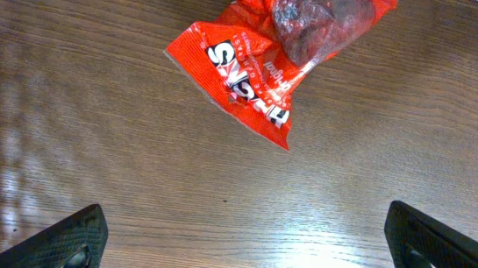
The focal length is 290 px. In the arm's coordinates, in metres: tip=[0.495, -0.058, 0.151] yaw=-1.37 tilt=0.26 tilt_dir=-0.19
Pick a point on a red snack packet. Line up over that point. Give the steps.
Red snack packet: pixel (273, 56)
Where the gripper would land: (229, 117)
Gap right in the picture ≈ 0.030 m
Gap up in the picture ≈ 0.053 m
Picture right, in the arm's axes = (cos(yaw), sin(yaw)) = (cos(-1.37), sin(-1.37)) = (0.199, -0.980)
Picture up, in the arm's axes = (-sin(yaw), cos(yaw)) = (0.980, 0.199)
Move = gap right · picture right + gap up · picture up = 0.030 · (0.199, -0.980) + 0.053 · (0.980, 0.199) = (0.058, -0.019) m
Goal = tip + move = (0.495, -0.058) + (0.058, -0.019) = (0.553, -0.077) m
Distance to move = √(0.058² + (-0.019)²) = 0.061 m
Lined up to begin with (within 0.02 m)? 0.061 ≥ 0.02, so no
